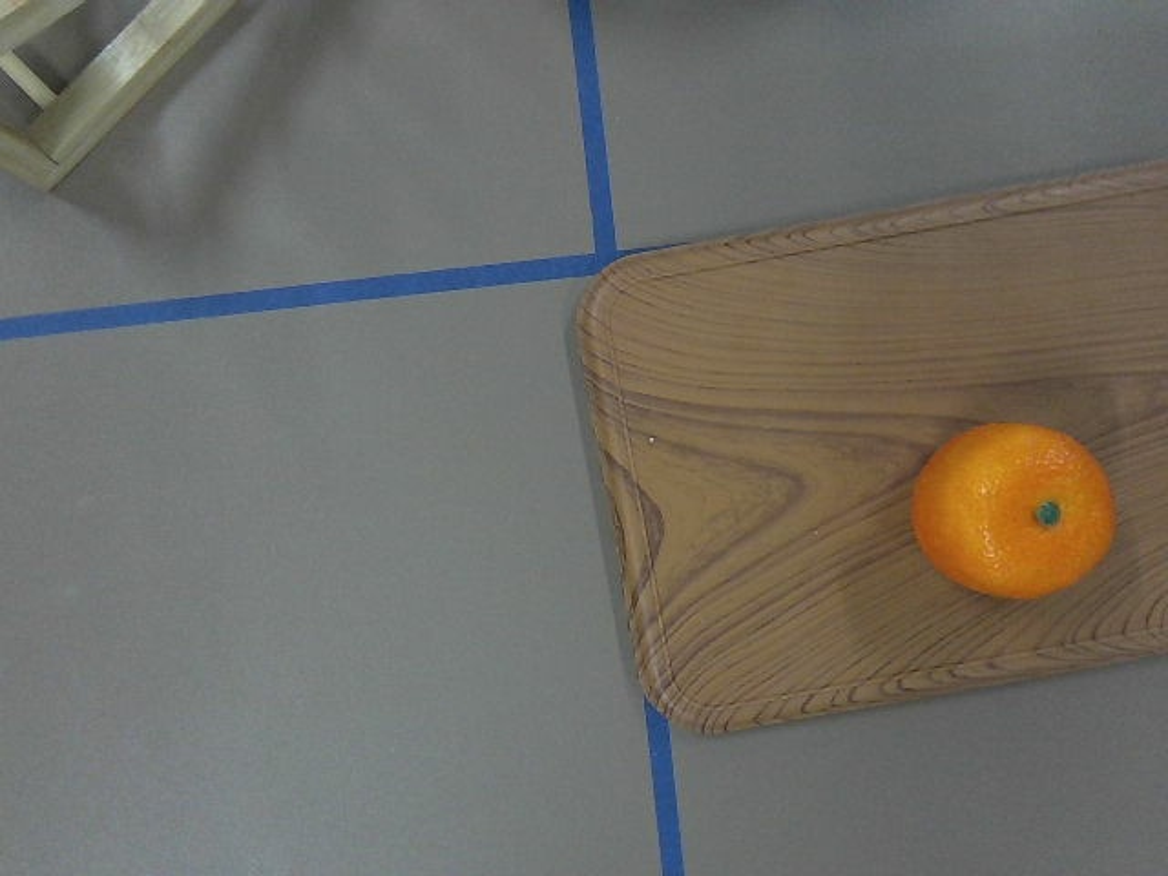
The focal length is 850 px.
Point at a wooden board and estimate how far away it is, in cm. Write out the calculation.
Pixel: (780, 375)
Endpoints: (866, 218), (950, 689)
Apparent size = √((950 − 866)² + (689 − 218)²) = 478 px
Actual size ≈ 21.3 cm
Depth = focal length × actual size / apparent size = 850 × 21.3 / 478 = 37.9 cm
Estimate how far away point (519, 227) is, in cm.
39.3
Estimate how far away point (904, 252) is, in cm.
37.9
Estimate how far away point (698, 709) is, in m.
0.379
